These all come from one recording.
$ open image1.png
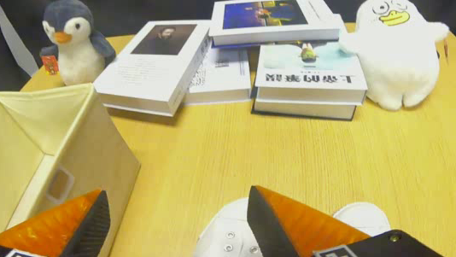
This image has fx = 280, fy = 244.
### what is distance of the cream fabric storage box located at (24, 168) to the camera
0.379 metres

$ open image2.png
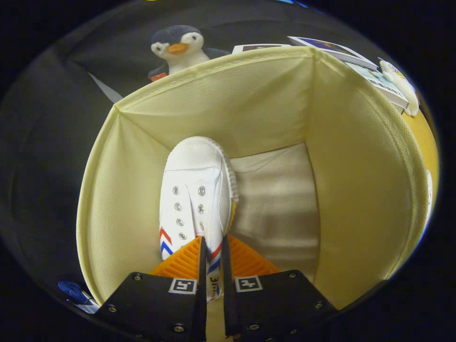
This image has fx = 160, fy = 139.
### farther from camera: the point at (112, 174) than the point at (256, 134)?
no

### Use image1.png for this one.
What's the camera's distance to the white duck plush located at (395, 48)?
0.355 metres

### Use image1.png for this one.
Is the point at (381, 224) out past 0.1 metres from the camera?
yes

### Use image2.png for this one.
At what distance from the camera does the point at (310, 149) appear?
0.186 metres

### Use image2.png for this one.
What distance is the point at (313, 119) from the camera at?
0.142 metres

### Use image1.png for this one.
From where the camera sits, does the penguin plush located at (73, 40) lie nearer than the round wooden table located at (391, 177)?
no

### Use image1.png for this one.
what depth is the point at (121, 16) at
0.767 metres

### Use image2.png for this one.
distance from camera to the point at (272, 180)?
0.219 metres

